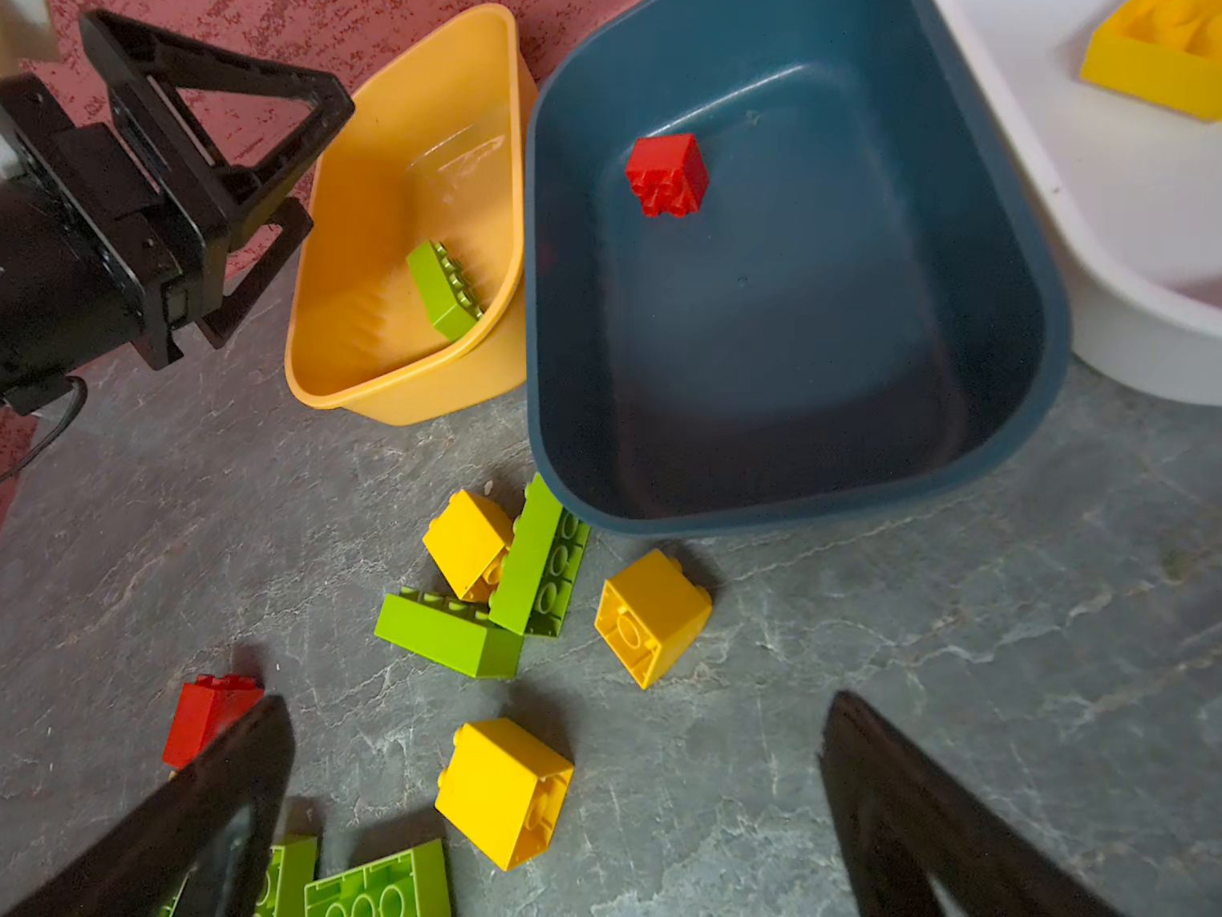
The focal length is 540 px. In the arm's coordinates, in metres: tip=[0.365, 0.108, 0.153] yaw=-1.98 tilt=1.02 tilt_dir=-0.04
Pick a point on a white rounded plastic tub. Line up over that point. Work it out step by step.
White rounded plastic tub: at (1186, 209)
Where the gripper would land: (736, 713)
Gap right in the picture ≈ 0.175 m
Gap up in the picture ≈ 0.144 m
Picture right, in the arm's axes = (cos(yaw), sin(yaw)) = (cos(-1.98), sin(-1.98)) = (-0.398, -0.917)
Picture up, in the arm's axes = (-sin(yaw), cos(yaw)) = (0.917, -0.398)
Move = gap right × picture right + gap up × picture up = 0.175 × (-0.398, -0.917) + 0.144 × (0.917, -0.398) = (0.062, -0.218) m
Goal = tip + move = (0.365, 0.108) + (0.062, -0.218) = (0.427, -0.110) m
Distance to move = √(0.062² + (-0.218)²) = 0.227 m
Lined up before the move (within 0.02 m)? 0.227 ≥ 0.02, so no
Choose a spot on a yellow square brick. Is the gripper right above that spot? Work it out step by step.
Yellow square brick: at (507, 778)
Where the gripper would land: (736, 713)
Gap right in the picture ≈ -0.081 m
Gap up in the picture ≈ -0.021 m
Picture right, in the arm's axes = (cos(yaw), sin(yaw)) = (cos(-1.98), sin(-1.98)) = (-0.398, -0.917)
Picture up, in the arm's axes = (-sin(yaw), cos(yaw)) = (0.917, -0.398)
Move = gap right × picture right + gap up × picture up = -0.081 × (-0.398, -0.917) + (-0.021) × (0.917, -0.398) = (0.013, 0.083) m
Goal = tip + move = (0.365, 0.108) + (0.013, 0.083) = (0.378, 0.191) m
Distance to move = √(0.013² + 0.083²) = 0.084 m
Lined up (within 0.02 m)? 0.084 ≥ 0.02, so no
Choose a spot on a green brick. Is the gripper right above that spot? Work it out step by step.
Green brick: at (443, 627)
Where the gripper would land: (736, 713)
Gap right in the picture ≈ -0.116 m
Gap up in the picture ≈ 0.032 m
Picture right, in the arm's axes = (cos(yaw), sin(yaw)) = (cos(-1.98), sin(-1.98)) = (-0.398, -0.917)
Picture up, in the arm's axes = (-sin(yaw), cos(yaw)) = (0.917, -0.398)
Move = gap right × picture right + gap up × picture up = -0.116 × (-0.398, -0.917) + 0.032 × (0.917, -0.398) = (0.076, 0.094) m
Goal = tip + move = (0.365, 0.108) + (0.076, 0.094) = (0.441, 0.202) m
Distance to move = √(0.076² + 0.094²) = 0.121 m
Lined up (within 0.02 m)? 0.121 ≥ 0.02, so no
